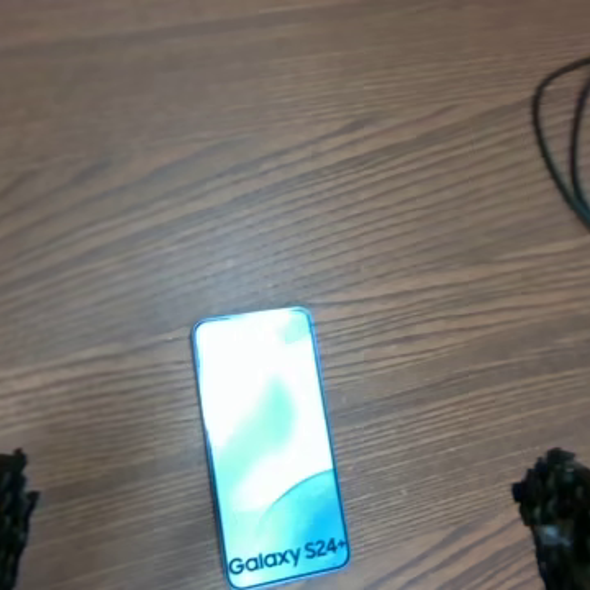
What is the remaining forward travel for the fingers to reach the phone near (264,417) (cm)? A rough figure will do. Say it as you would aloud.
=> Nineteen centimetres
